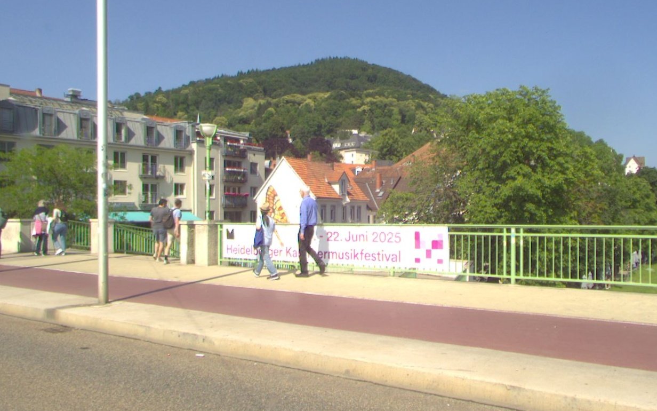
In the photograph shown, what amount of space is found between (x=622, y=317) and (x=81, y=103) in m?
68.8

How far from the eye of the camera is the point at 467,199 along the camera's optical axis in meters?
33.3

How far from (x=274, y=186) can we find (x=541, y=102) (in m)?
29.8

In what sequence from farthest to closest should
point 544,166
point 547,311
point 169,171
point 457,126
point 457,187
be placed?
point 169,171 > point 457,126 > point 457,187 > point 544,166 > point 547,311

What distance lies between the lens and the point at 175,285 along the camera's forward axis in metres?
9.95

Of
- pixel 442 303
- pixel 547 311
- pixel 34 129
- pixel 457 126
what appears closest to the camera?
pixel 547 311

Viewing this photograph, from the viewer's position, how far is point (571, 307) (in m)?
7.25

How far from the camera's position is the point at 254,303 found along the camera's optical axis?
26.0ft

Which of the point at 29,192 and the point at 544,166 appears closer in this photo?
the point at 544,166

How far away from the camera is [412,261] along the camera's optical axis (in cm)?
1043

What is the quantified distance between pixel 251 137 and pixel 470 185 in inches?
1589

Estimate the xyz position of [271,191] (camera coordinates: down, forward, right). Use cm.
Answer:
(-138, 5321, -570)

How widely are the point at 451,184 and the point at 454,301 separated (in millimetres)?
25651

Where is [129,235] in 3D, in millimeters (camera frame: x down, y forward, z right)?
(1011, 18683, -6950)

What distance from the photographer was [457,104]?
3413cm

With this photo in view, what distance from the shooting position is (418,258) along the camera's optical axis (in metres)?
10.3

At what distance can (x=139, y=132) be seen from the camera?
52596 mm

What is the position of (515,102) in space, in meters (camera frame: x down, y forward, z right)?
(-5.78, 30.34, 11.01)

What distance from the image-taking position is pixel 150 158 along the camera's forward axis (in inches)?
2092

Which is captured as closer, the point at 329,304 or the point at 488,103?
the point at 329,304

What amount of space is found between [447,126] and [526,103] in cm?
569

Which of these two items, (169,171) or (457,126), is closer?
(457,126)

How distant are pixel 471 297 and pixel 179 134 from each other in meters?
51.4
